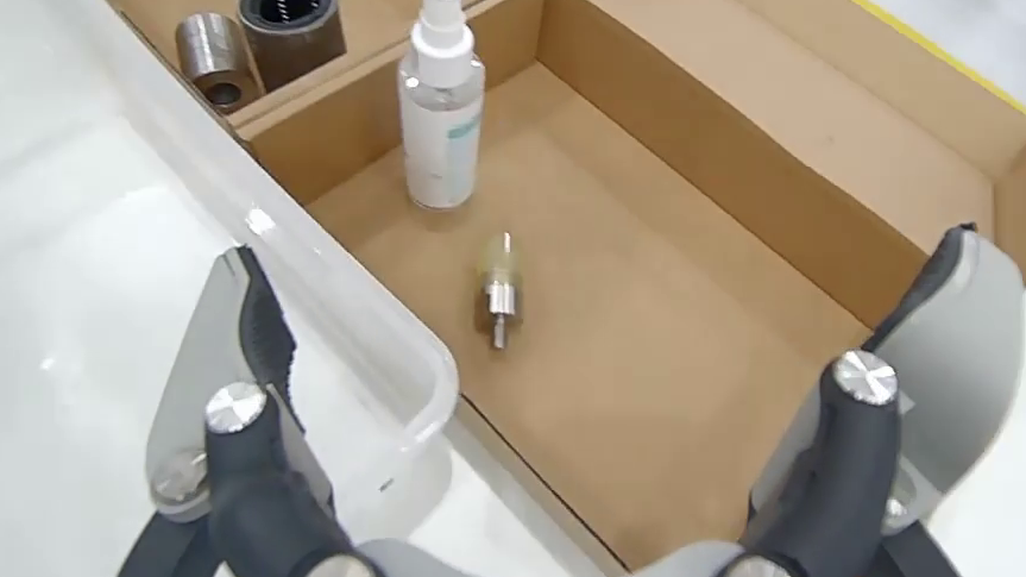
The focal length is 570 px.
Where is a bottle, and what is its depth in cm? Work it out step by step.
Pixel: (438, 105)
Endpoints: (399, 90), (483, 96)
Apparent size = sqrt((483 - 399)**2 + (96 - 90)**2) = 84 px
Real size ~ 3.8 cm
Distance from the camera = focal length * real size / apparent size = 570 * 3.8 / 84 = 25.8 cm
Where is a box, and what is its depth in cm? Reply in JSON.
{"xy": [738, 82], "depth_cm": 35.0}
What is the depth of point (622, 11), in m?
0.355
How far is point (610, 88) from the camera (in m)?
0.373
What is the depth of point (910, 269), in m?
0.299
